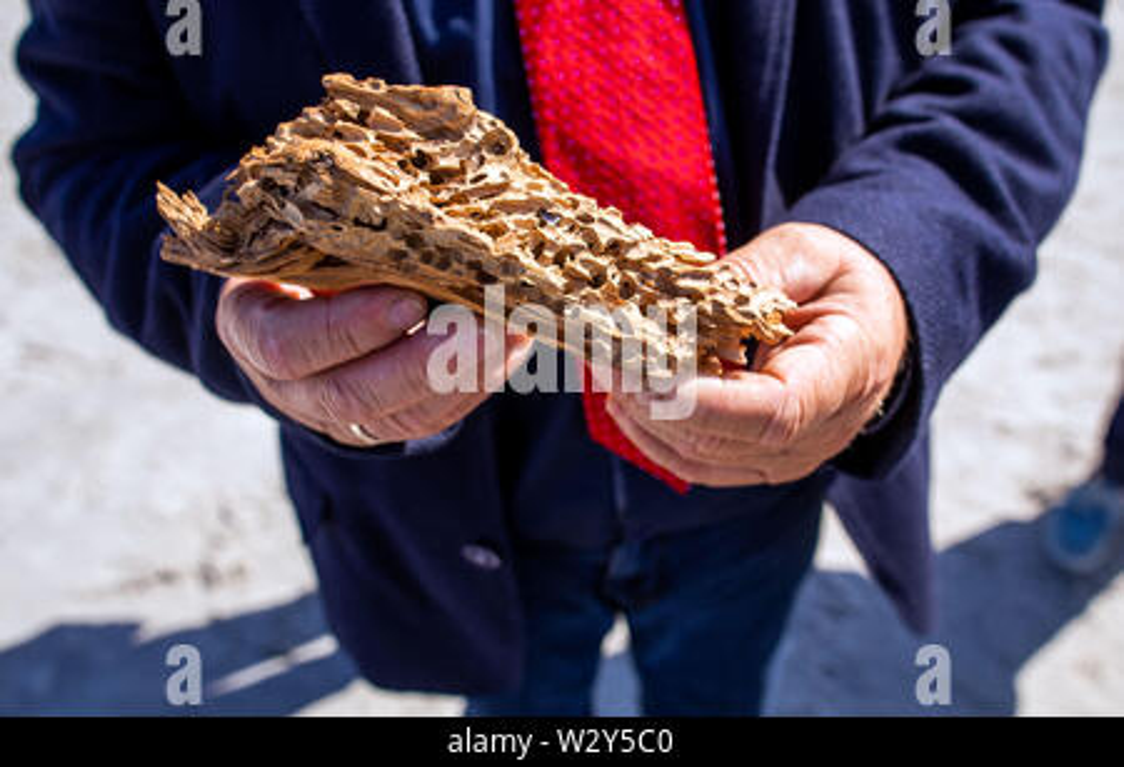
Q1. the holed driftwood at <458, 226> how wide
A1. In reality, the holed driftwood at <458, 226> is 9.0cm wide.

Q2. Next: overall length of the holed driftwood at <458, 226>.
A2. The maximum extent of the holed driftwood at <458, 226> is roughly 31.0cm.

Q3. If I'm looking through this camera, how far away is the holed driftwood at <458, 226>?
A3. Measured from the camera, the holed driftwood at <458, 226> is 53.9cm away.

